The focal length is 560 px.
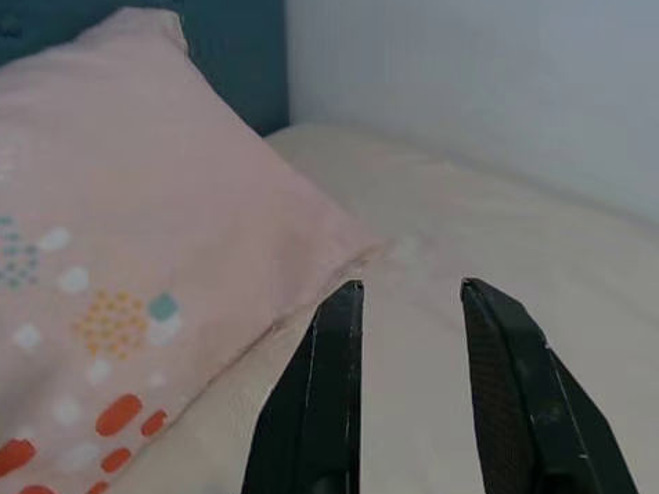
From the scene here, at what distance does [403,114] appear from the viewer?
88.0 centimetres

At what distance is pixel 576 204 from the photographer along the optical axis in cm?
78.7

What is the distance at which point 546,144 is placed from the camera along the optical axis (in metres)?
0.785

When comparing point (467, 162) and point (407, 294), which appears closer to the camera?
point (407, 294)

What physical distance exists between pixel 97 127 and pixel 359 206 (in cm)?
36.6

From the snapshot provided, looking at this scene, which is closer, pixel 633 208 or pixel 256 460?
pixel 256 460

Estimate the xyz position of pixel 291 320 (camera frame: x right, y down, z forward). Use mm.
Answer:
(-41, 80, 616)

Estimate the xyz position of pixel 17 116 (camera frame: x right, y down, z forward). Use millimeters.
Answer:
(-266, -111, 490)

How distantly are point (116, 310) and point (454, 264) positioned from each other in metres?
0.396

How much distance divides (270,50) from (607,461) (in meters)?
0.903

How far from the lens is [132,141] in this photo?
53.6 cm

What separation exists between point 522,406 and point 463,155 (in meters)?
0.822

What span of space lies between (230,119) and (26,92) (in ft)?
0.646

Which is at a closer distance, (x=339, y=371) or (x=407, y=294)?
(x=339, y=371)

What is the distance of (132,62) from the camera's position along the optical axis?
58.3 cm

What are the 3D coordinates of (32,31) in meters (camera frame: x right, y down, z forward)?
(-0.309, -0.226, 0.595)

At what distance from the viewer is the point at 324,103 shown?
952mm

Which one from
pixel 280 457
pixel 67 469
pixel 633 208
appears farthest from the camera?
pixel 633 208

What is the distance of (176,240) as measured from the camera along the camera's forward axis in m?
0.526

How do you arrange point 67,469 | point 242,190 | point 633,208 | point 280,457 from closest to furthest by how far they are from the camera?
point 280,457
point 67,469
point 242,190
point 633,208

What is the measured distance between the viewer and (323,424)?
2.86 inches

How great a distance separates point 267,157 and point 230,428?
0.293 m

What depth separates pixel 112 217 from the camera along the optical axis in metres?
0.496
